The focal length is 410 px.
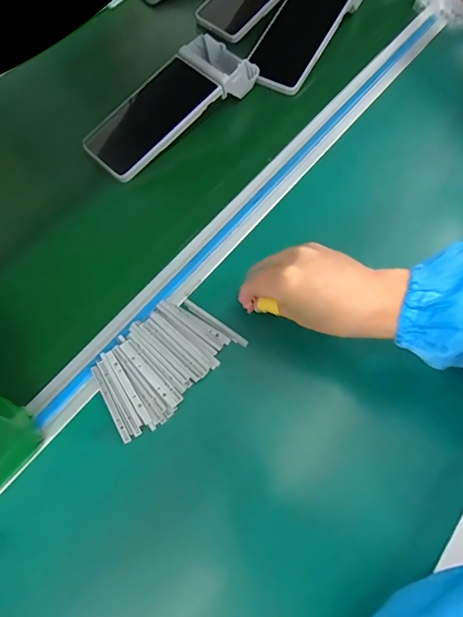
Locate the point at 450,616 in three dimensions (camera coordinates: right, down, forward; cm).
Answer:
(10.9, 15.3, 20.3)

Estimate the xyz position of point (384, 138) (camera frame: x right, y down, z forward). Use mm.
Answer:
(211, -235, 566)

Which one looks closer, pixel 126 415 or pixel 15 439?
pixel 15 439

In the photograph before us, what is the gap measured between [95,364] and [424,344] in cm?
27.1

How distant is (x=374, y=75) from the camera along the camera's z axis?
52.2 cm

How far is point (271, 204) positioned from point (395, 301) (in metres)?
0.207

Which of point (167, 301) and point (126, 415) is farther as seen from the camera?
point (167, 301)

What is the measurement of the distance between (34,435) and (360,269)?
29.9 cm

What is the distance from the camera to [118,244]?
0.552 metres

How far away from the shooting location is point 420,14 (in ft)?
1.885

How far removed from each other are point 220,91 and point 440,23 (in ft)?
1.115

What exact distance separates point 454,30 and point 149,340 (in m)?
0.596

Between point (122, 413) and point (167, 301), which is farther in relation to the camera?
point (167, 301)

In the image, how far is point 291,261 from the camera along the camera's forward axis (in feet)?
1.014

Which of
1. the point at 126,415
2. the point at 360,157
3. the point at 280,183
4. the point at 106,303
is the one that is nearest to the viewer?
the point at 126,415

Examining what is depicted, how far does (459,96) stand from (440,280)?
425 millimetres

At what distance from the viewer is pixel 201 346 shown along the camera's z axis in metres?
0.370

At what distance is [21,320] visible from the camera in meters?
0.465

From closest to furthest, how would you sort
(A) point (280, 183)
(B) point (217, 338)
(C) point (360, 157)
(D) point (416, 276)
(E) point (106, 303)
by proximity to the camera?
1. (D) point (416, 276)
2. (B) point (217, 338)
3. (A) point (280, 183)
4. (E) point (106, 303)
5. (C) point (360, 157)

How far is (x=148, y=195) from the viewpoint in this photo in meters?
0.564

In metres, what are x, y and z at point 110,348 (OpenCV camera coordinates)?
(-0.110, 0.036, 0.372)

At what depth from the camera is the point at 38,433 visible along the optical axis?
0.343m

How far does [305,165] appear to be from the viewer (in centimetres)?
46.8
